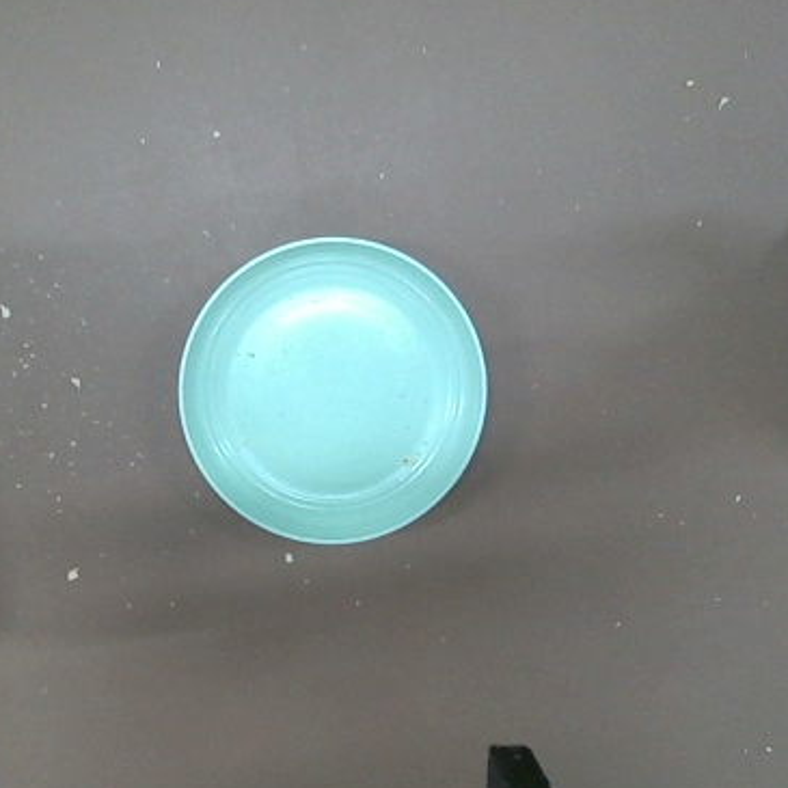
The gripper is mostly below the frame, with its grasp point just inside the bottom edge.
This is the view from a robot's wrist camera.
Input: How far laterally do the gripper fingers have to travel to be aligned with the pale mint-green round plate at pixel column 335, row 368?
Output: right 0.036 metres
Input: What forward distance along the gripper's pointing direction separates the fingertips from the pale mint-green round plate?
Output: 0.400 metres
